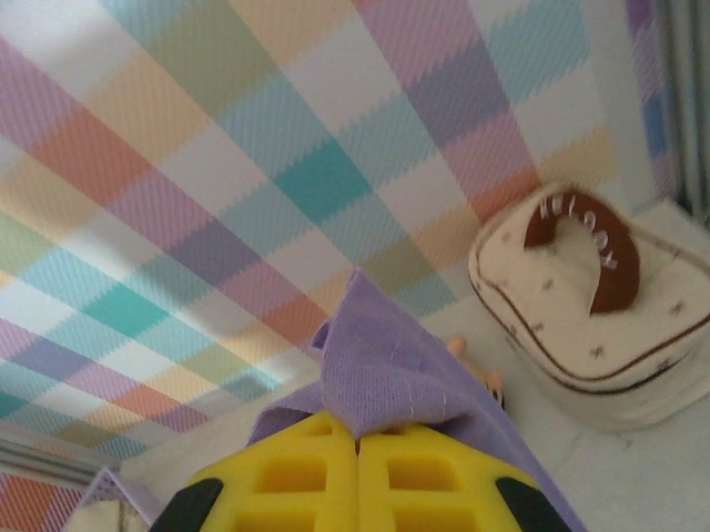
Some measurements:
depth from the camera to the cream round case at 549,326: 43.4 centimeters
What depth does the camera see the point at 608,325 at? 40.3 centimeters
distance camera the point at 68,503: 88.6 centimeters
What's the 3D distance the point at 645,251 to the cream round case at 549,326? 11.4 centimeters
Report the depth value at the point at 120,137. 44.4 centimeters
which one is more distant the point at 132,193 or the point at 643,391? the point at 132,193
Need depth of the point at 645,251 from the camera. 41.4 centimeters
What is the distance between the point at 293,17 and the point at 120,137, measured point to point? 21.4 centimeters
